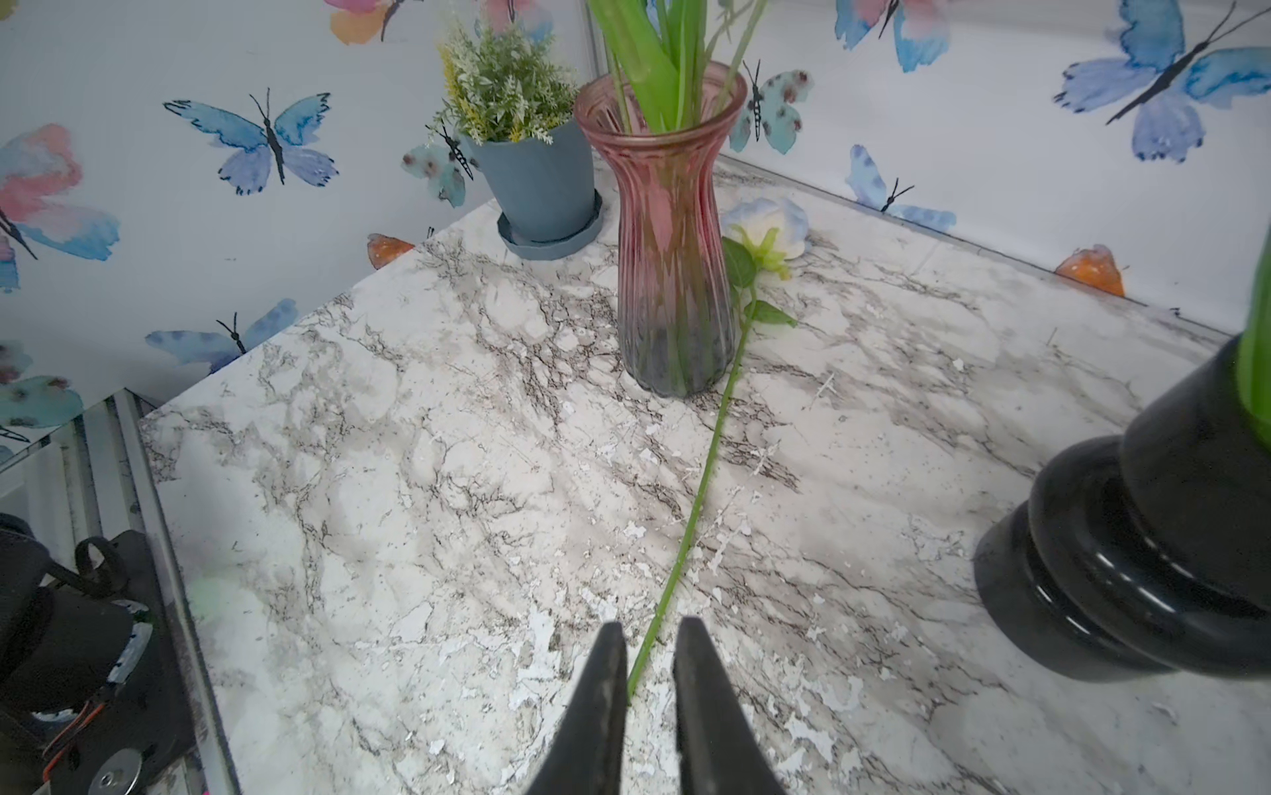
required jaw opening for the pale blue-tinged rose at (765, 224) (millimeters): 76
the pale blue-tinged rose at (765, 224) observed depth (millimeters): 440
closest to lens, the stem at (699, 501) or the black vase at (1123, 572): black vase
